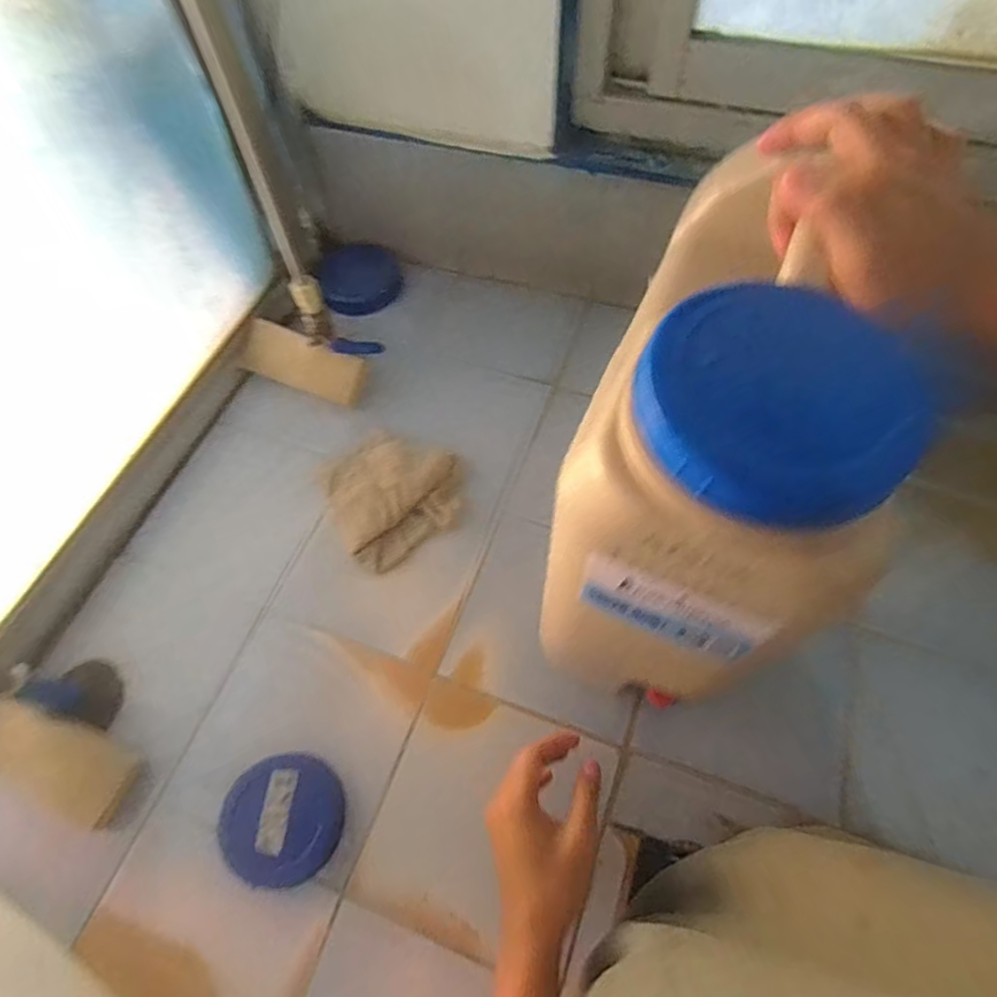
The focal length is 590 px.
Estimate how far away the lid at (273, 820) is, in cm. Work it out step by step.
Endpoints: (281, 753), (281, 890)
Physical span ≈ 12.5 cm
Apparent span = 890 − 753 = 137 px
Depth = focal length × physical span / apparent span = 590 × 12.5 / 137 = 53.8 cm
